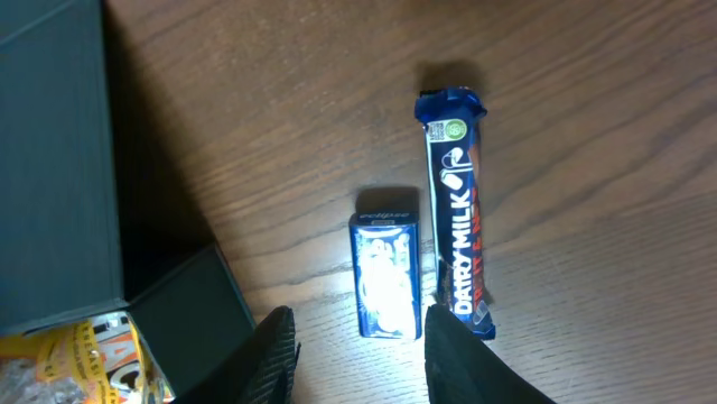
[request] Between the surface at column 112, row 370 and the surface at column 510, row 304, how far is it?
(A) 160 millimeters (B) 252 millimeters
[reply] B
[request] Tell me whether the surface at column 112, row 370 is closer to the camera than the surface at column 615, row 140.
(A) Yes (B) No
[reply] B
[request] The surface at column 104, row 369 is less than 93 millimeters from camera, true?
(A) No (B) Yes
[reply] A
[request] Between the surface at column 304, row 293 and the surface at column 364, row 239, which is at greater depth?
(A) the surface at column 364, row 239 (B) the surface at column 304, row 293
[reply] B
